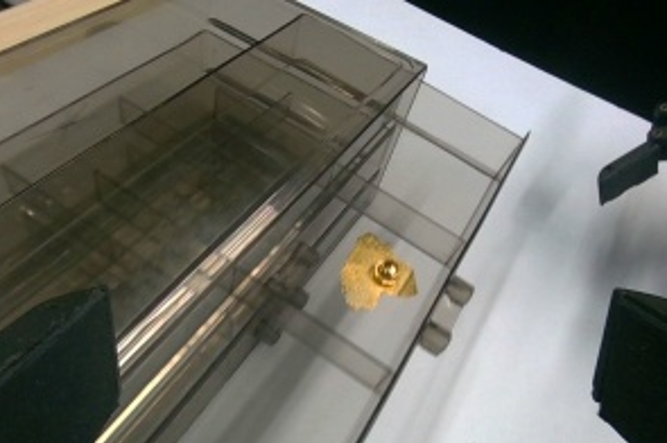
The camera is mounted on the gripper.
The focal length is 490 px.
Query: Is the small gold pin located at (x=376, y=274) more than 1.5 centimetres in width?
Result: Yes
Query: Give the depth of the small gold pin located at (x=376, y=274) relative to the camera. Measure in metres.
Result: 0.198
